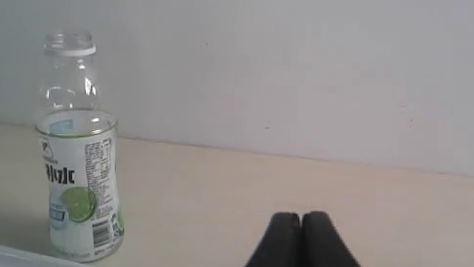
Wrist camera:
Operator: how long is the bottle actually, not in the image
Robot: 22.0 cm
